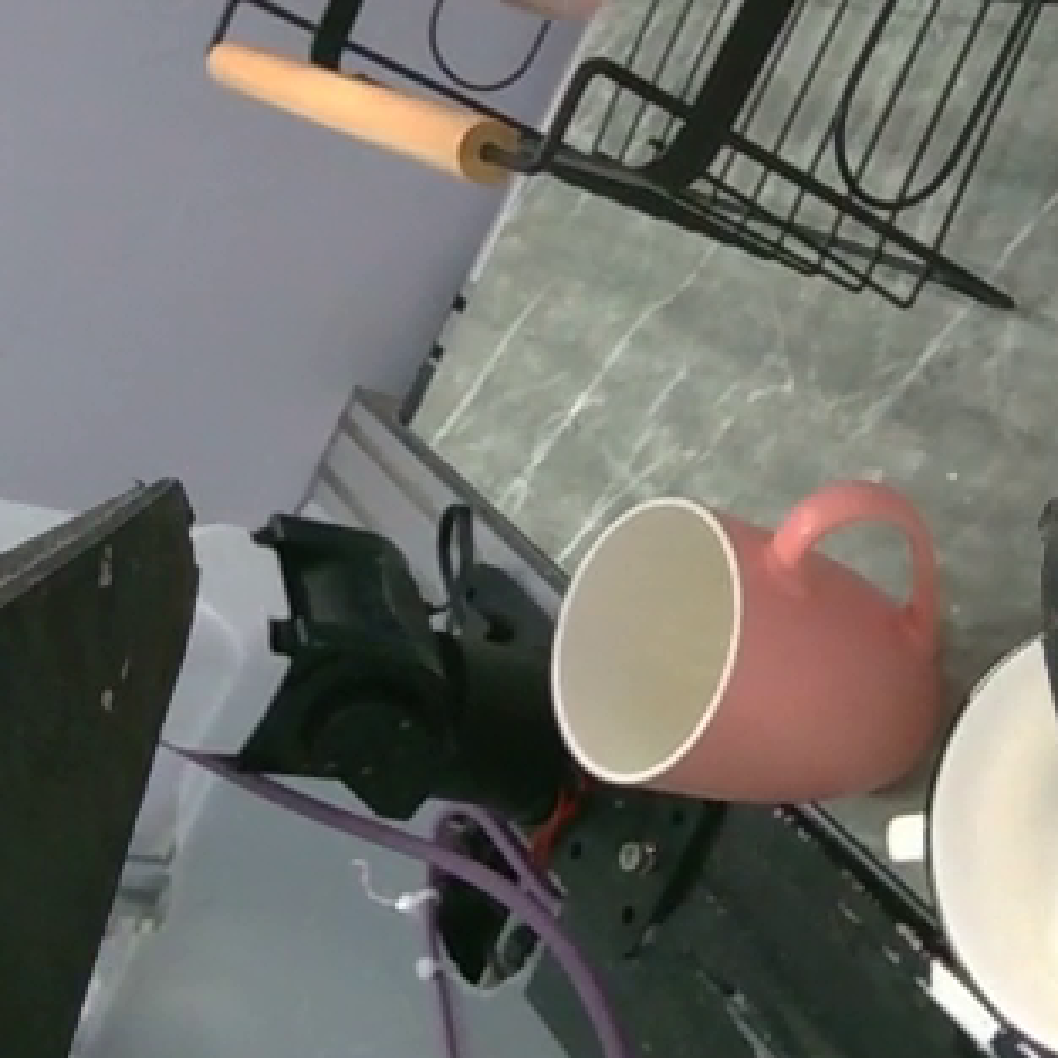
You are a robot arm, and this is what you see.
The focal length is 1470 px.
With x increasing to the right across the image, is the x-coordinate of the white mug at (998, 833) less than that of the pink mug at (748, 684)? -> no
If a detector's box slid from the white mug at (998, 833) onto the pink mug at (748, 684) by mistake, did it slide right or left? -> left
